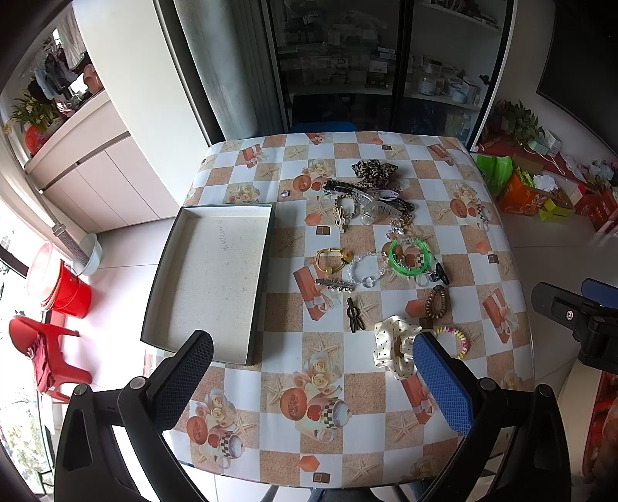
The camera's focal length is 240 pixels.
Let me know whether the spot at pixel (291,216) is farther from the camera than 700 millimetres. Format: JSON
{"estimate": false}
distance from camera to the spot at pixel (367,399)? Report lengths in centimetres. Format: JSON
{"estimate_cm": 31.0}
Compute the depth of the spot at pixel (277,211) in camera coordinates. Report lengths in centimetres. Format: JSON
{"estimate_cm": 47.5}
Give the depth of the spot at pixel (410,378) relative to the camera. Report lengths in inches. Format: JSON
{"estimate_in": 12.5}
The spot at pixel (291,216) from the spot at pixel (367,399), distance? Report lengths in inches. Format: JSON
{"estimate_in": 14.1}
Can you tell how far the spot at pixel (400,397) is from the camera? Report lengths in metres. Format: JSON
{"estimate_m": 0.305}
